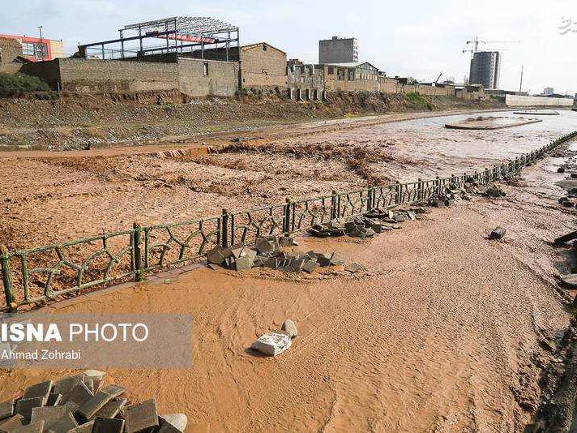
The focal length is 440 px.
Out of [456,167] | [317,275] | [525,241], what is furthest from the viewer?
[456,167]

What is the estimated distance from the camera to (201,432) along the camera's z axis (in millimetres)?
4339

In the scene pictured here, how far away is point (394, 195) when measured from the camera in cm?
1600

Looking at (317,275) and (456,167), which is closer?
(317,275)

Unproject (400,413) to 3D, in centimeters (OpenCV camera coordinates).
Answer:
(120, 212, 471)

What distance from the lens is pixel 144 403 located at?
409 cm

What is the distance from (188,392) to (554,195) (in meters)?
18.8

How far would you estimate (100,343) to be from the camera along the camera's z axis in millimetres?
5771

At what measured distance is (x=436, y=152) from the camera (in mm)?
32521

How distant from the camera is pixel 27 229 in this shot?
34.6 ft

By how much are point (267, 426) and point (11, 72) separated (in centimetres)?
3777

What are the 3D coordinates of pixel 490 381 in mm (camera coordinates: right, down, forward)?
(2461, 2007, 5339)

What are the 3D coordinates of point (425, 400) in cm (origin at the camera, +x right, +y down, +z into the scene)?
(153, 206, 492)

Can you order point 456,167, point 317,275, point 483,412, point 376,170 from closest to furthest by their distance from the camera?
point 483,412
point 317,275
point 376,170
point 456,167

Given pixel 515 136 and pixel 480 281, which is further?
pixel 515 136

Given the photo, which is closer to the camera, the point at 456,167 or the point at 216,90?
the point at 456,167

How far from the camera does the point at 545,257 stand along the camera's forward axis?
401 inches

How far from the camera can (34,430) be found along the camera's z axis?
12.2ft

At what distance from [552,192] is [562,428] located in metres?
17.6

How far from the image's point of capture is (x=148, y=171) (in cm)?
1902

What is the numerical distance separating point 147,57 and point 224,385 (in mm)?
46024

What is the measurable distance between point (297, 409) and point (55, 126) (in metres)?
28.9

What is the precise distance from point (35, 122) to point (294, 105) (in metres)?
30.5
